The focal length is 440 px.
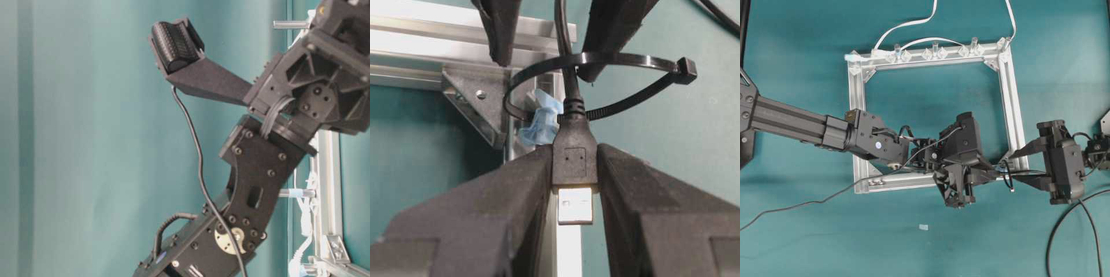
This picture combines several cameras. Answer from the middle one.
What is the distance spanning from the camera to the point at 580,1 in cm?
26.4

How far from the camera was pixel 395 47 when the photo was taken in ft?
0.62

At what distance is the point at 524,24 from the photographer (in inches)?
8.25

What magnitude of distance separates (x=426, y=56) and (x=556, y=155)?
8.7 cm

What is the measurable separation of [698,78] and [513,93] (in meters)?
0.13

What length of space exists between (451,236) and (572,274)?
112 millimetres

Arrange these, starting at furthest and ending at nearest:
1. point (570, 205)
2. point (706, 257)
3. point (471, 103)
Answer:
point (471, 103), point (570, 205), point (706, 257)

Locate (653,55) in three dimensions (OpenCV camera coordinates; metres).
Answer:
(0.058, -0.049, 0.263)

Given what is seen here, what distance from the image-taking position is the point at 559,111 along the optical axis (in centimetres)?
18.6

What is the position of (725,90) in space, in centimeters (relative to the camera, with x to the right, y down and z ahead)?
(10.2, -2.9, 26.6)

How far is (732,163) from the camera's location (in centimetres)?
24.6

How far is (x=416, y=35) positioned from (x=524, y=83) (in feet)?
0.17

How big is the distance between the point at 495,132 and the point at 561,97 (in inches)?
1.30

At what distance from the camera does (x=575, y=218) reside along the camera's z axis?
0.13 m

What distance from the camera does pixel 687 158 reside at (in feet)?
0.79

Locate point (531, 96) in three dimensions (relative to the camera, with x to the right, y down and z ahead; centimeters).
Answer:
(-1.0, -1.8, 18.6)

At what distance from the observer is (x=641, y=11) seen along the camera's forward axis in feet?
0.47

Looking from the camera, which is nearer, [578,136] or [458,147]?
[578,136]

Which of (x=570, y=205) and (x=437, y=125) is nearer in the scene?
(x=570, y=205)

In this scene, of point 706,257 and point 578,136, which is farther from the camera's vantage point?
point 578,136

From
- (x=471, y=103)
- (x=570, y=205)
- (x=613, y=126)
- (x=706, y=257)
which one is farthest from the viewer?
(x=613, y=126)

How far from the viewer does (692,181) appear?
0.12 meters

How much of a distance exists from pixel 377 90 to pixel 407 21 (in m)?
0.04
